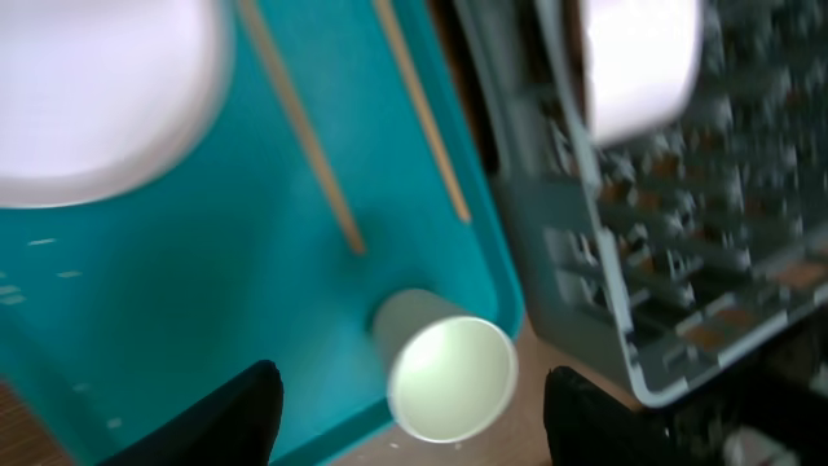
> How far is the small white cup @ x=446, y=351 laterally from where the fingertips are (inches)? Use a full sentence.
Measured sideways from the fingers, the position of the small white cup @ x=446, y=351 is 0.7 inches right.
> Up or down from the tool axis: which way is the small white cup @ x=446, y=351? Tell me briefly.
Move down.
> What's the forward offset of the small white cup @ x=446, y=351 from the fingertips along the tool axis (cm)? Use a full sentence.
The along-axis distance from the fingertips to the small white cup @ x=446, y=351 works out to 11.3 centimeters.
